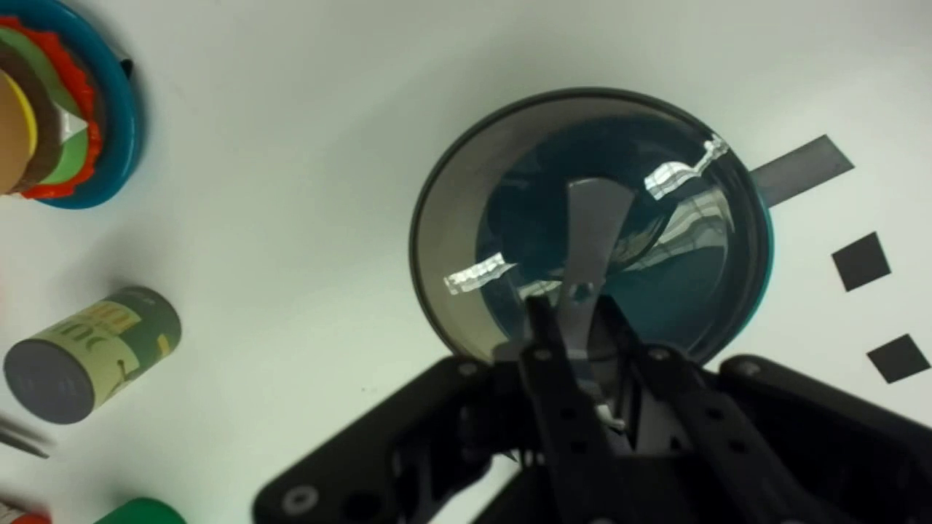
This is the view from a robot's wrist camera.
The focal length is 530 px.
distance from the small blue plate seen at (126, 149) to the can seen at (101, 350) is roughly 93 mm
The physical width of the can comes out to 42 mm.
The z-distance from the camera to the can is 243 mm.
